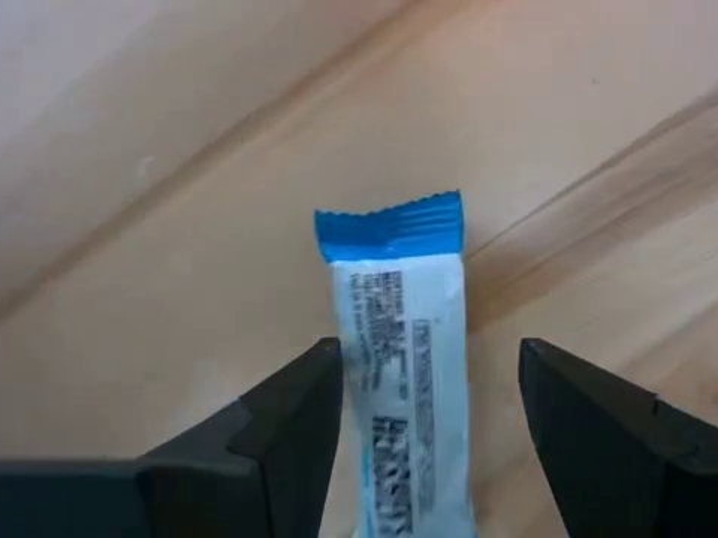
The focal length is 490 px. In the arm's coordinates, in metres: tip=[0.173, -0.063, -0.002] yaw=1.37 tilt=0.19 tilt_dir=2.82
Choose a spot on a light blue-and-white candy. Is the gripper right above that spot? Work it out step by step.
Light blue-and-white candy: pixel (400, 375)
Where the gripper would land: (433, 358)
Error right in the picture ≈ -0.008 m
Error up in the picture ≈ -0.003 m
Picture right, in the arm's axes = (cos(yaw), sin(yaw)) = (cos(1.37), sin(1.37)) = (0.199, 0.980)
Picture up, in the arm's axes = (-sin(yaw), cos(yaw)) = (-0.980, 0.199)
Move = error right · picture right + error up · picture up = -0.008 · (0.199, 0.980) + (-0.003) · (-0.980, 0.199) = (0.001, -0.008) m
New position = tip + move = (0.173, -0.063) + (0.001, -0.008) = (0.174, -0.071) m
Distance to move = √(0.001² + (-0.008)²) = 0.008 m
Lined up (within 0.02 m)? 0.008 < 0.02, so yes
